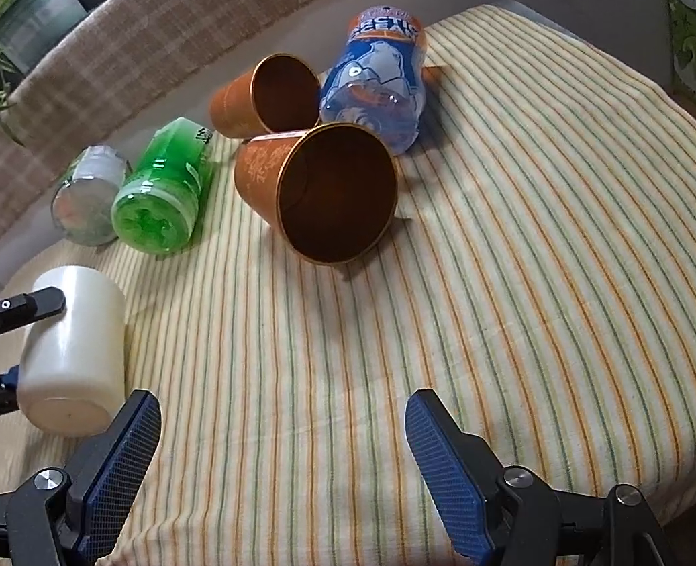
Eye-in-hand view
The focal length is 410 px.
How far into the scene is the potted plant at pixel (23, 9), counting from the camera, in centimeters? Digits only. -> 34.2
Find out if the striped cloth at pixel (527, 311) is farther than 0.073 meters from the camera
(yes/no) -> yes
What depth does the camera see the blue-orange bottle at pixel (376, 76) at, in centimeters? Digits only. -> 21.7
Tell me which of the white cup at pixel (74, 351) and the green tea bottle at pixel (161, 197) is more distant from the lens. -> green tea bottle
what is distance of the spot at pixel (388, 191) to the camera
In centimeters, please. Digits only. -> 22.4
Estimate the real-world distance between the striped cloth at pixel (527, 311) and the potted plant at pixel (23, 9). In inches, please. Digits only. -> 26.5
